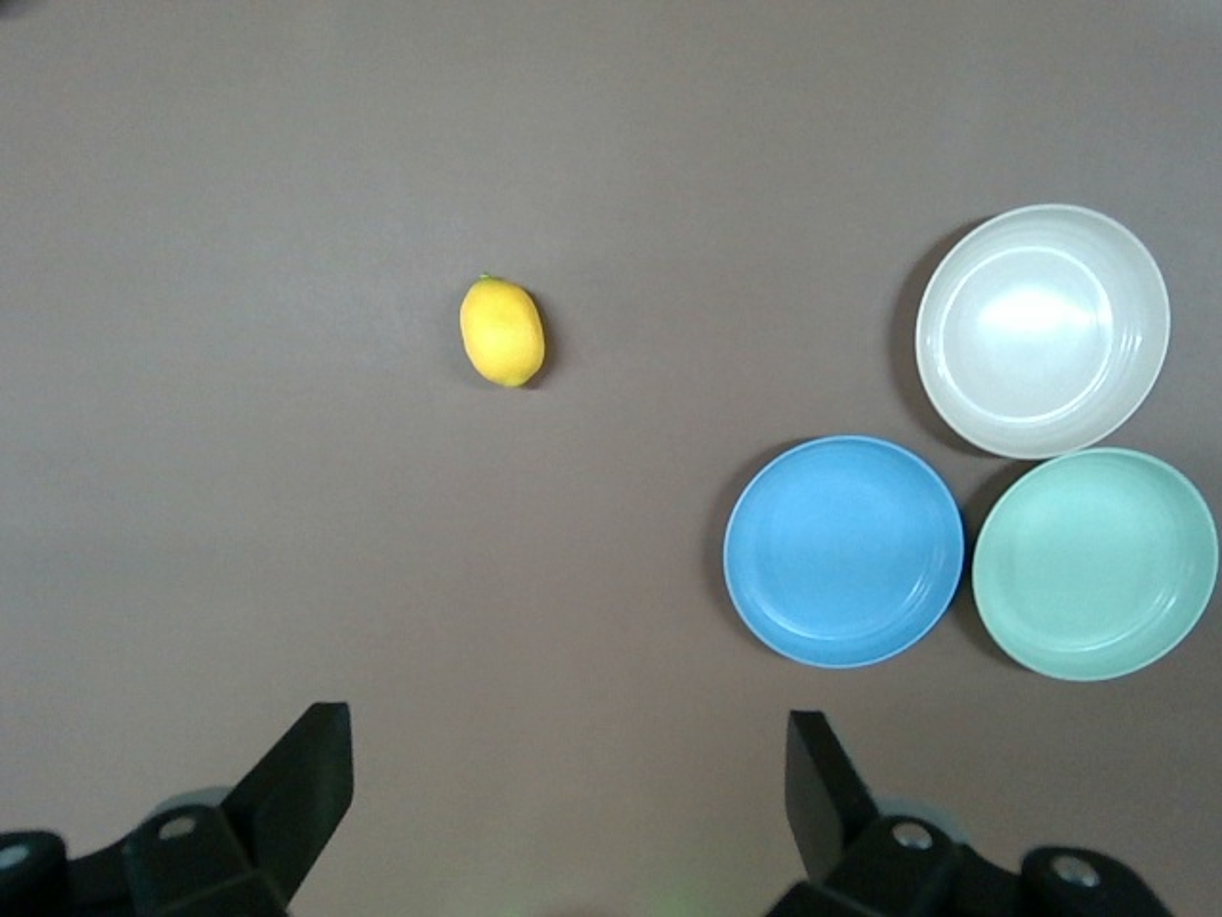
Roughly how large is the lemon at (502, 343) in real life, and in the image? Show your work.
Real size ≈ 8.4 cm
Edges: (495, 278), (508, 386)
Size in pixels = sqrt((508 - 495)^2 + (386 - 278)^2) = 109 px
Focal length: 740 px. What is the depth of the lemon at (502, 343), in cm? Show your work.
Depth = focal length * real size / size in pixels = 740 * 8.4 / 109 = 57.0 cm
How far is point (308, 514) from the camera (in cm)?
65.3
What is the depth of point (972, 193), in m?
0.590
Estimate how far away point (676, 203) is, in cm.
60.1
